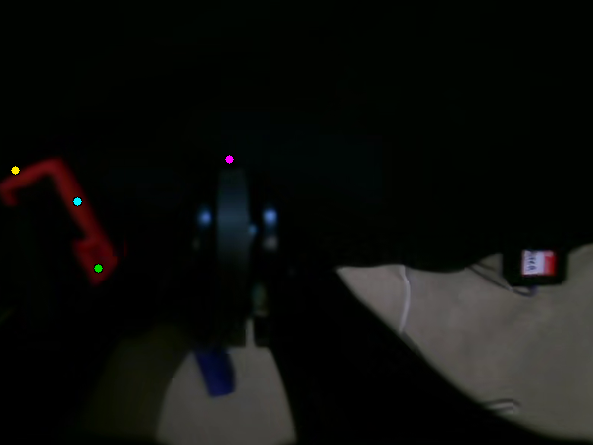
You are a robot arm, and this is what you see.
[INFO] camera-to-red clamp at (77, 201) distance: 15 centimeters.
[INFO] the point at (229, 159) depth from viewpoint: 15 centimeters.
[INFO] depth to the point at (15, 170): 15 centimeters.
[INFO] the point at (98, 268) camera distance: 15 centimeters.
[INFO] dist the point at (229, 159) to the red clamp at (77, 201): 6 centimeters.
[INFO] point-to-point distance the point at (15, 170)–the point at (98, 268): 5 centimeters.
